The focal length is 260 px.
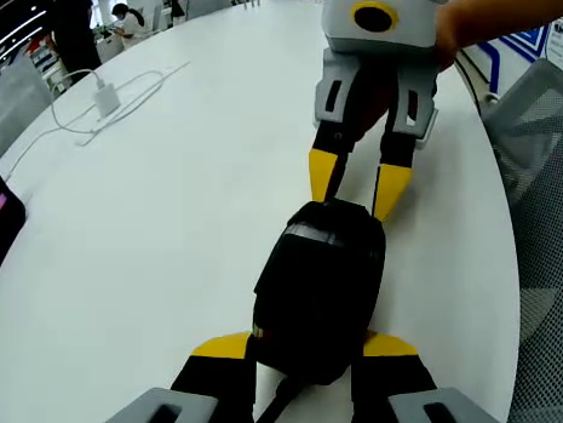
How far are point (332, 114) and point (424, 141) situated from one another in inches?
2.63

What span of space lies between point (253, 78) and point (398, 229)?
1.092 feet

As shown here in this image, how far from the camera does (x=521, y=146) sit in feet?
0.747

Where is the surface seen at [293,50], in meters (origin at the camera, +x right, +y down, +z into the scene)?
(0.017, -0.342, 0.469)

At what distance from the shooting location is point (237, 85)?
1.199 feet

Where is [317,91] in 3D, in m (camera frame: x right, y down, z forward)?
(0.025, -0.088, 0.172)

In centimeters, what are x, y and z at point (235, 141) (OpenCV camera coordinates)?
(-5.2, -7.7, 27.3)

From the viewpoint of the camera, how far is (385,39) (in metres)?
0.125

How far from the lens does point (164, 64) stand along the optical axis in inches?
20.01

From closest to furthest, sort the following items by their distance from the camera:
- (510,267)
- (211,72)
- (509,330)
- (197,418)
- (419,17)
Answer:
(197,418)
(419,17)
(509,330)
(510,267)
(211,72)

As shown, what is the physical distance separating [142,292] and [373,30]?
0.245m

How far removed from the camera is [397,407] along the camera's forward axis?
50mm

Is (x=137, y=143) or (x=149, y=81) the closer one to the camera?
(x=137, y=143)

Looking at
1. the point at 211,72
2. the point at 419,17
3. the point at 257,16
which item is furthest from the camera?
the point at 257,16

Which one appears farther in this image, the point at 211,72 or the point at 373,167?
the point at 211,72

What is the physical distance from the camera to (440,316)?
0.144 meters

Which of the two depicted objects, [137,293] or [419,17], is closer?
[419,17]

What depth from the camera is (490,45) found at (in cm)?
173.7

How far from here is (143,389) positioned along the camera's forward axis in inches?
5.06

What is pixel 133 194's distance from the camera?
0.239 meters

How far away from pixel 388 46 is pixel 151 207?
0.783ft

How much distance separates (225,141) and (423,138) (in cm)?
20.4

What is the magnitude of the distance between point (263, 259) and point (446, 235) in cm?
15.0
